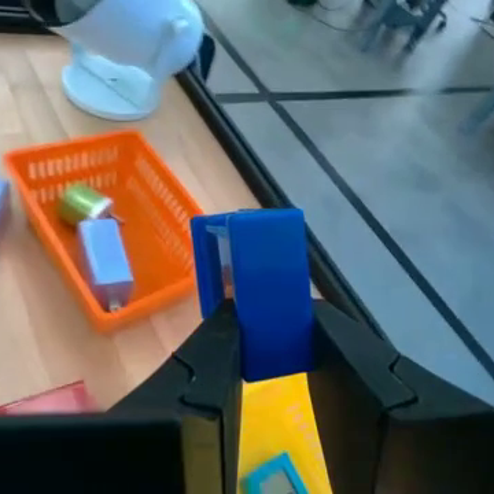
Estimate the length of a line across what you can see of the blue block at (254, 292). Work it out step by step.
Real size: about 3.5 cm
Edges: (246, 210), (264, 380)
Size in pixels = sqrt((264 - 246)^2 + (380 - 210)^2) = 171 px
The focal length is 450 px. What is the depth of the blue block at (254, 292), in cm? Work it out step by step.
Distance from the camera = focal length * real size / size in pixels = 450 * 3.5 / 171 = 9.2 cm
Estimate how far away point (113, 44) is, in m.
0.392
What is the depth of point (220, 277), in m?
0.132
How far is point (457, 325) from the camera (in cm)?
171.3
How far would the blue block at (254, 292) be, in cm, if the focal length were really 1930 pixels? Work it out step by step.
Distance from the camera = focal length * real size / size in pixels = 1930 * 3.5 / 171 = 39.5 cm
